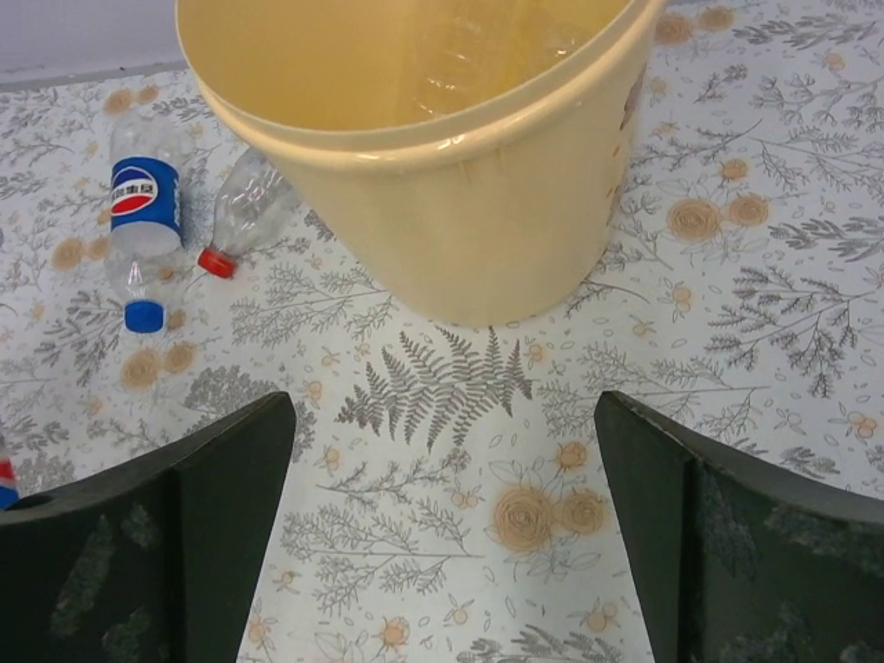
**On which side, left or right, of the fingers is the red cap?
A. right
B. left**
B

**how far is the pale yellow bin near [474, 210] in front of gripper along the direction its pointing
A. 54.8 cm
B. 6.1 cm
C. 12.6 cm
D. 26.3 cm**
C

**How far should you strafe to line up with the pale yellow bin?**
right 1.5 cm

**if the hand moves 10 cm straight ahead, does it still fall short of the red cap
A. No
B. Yes**
B

